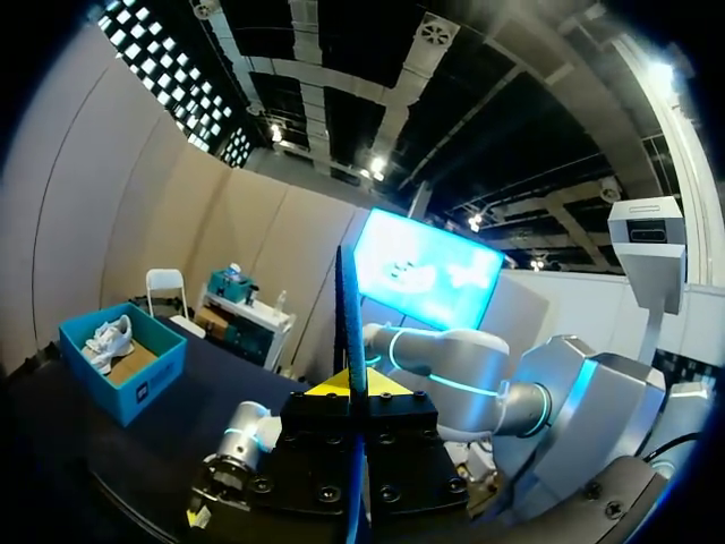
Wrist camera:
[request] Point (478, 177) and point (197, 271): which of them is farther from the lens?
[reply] point (478, 177)
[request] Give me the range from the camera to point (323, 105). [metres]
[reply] 4.67
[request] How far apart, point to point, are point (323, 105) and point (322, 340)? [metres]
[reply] 5.37
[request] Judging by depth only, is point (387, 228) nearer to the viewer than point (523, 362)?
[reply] no
